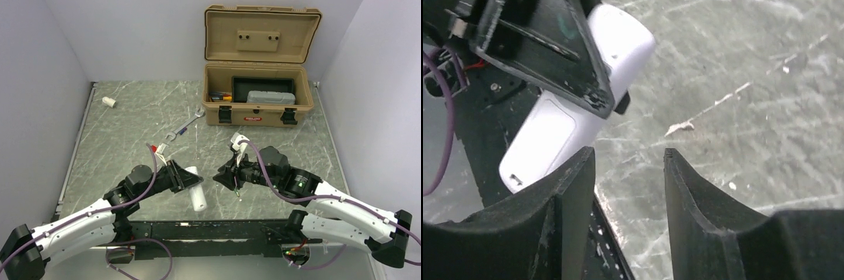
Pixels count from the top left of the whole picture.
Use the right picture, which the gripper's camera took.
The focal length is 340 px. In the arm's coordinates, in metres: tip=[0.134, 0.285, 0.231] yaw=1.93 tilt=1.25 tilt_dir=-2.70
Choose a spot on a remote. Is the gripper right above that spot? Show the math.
Remote: at (619, 50)
Going straight down, the gripper lands at: (687, 203)
Error right in the picture ≈ -0.012 m
Error up in the picture ≈ 0.067 m
Picture right, in the arm's axes = (cos(yaw), sin(yaw)) = (cos(1.93), sin(1.93)) = (-0.352, 0.936)
Picture up, in the arm's axes = (-sin(yaw), cos(yaw)) = (-0.936, -0.352)
Move = error right × picture right + error up × picture up = -0.012 × (-0.352, 0.936) + 0.067 × (-0.936, -0.352) = (-0.058, -0.035) m
Goal = tip + move = (0.134, 0.285) + (-0.058, -0.035) = (0.076, 0.250) m
Length of the move = √((-0.058)² + (-0.035)²) = 0.068 m
Lined up (within 0.02 m)? 0.068 ≥ 0.02, so no
